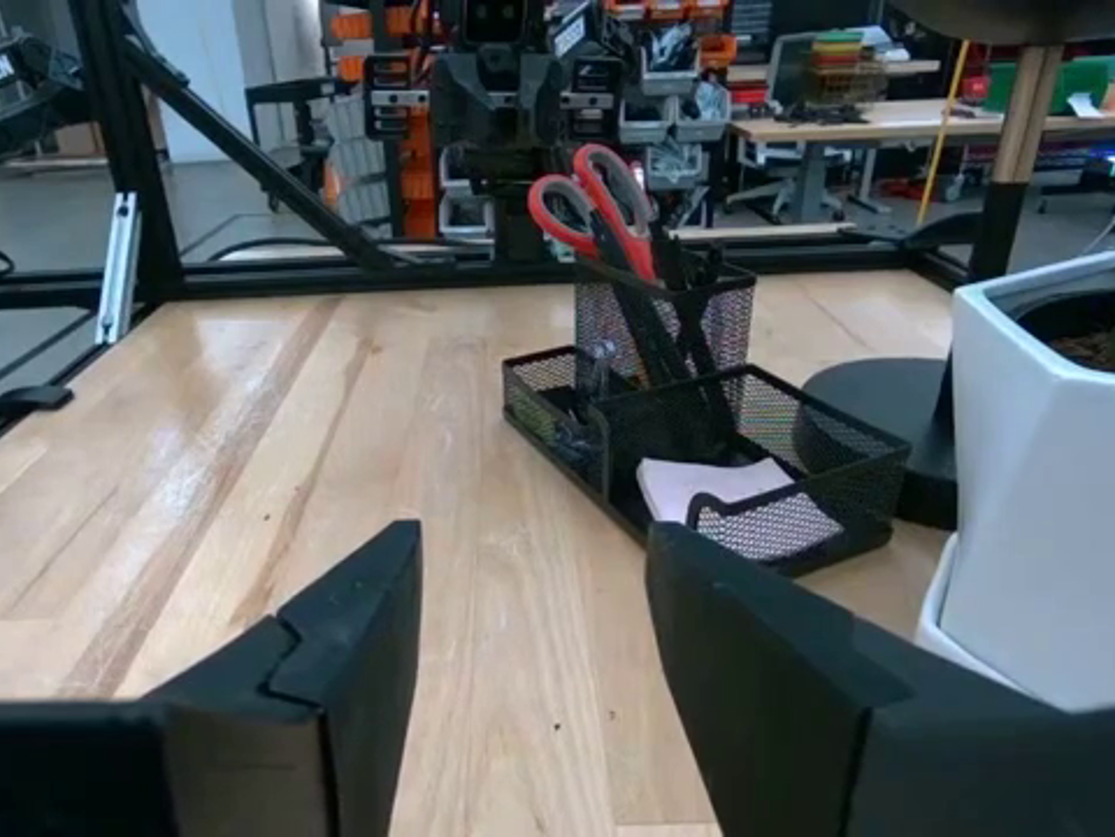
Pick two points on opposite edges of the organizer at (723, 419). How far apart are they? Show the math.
True span: about 21.6 cm
Edge pixels: (506, 408), (895, 499)
Span in pixels = sqrt((895 - 506)^2 + (499 - 408)^2) = 400 px
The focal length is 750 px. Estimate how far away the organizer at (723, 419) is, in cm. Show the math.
Distance from the camera = focal length * true span / span in pixels = 750 * 21.6 / 400 = 40.5 cm
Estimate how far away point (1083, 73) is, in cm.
198.0
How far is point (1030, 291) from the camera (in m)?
0.250
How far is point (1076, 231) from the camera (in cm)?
328.5
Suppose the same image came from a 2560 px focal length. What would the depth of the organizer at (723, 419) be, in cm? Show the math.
Distance from the camera = focal length * true span / span in pixels = 2560 * 21.6 / 400 = 138.2 cm
